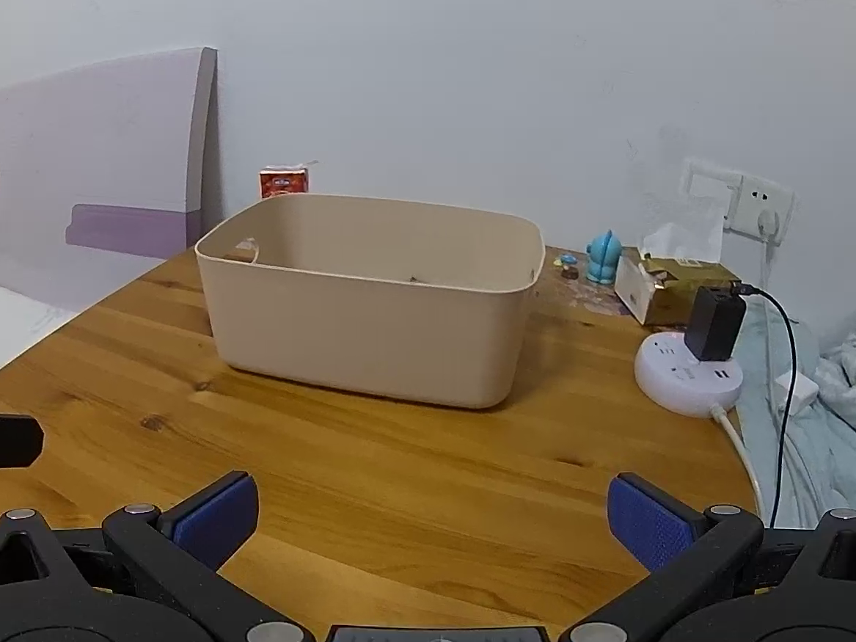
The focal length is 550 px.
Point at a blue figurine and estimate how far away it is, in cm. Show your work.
Location: (601, 249)
Opposite edges: (595, 283), (608, 231)
Size in the image = √((608 − 595)² + (283 − 231)²) = 54 px
Actual size ≈ 7.1 cm
Depth = focal length × actual size / size in the image = 550 × 7.1 / 54 = 72.3 cm
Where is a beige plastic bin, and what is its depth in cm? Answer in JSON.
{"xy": [373, 296], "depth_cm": 39.5}
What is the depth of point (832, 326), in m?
0.720
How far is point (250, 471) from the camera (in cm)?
38.2
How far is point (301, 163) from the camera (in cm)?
86.9
